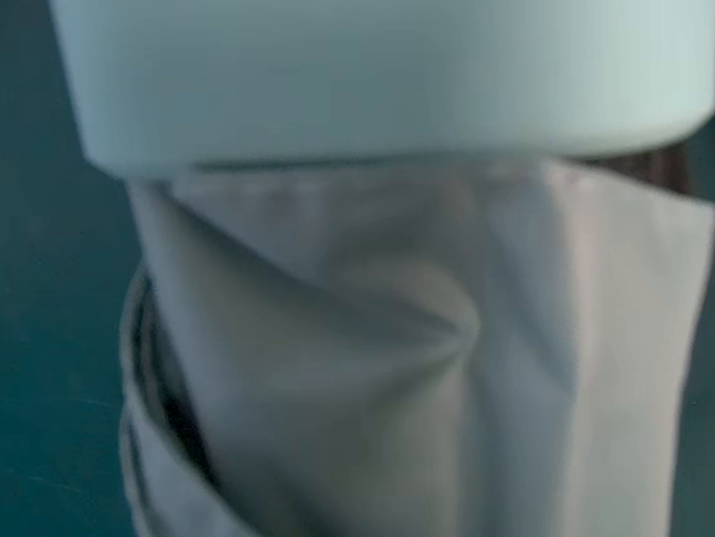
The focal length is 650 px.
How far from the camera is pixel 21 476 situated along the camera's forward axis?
35.0 cm

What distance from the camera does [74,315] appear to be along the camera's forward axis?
31.4 centimetres

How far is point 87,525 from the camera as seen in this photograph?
32.7 centimetres

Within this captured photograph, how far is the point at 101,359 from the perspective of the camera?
30.7 centimetres

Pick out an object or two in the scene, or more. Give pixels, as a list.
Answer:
- mint umbrella (408, 383)
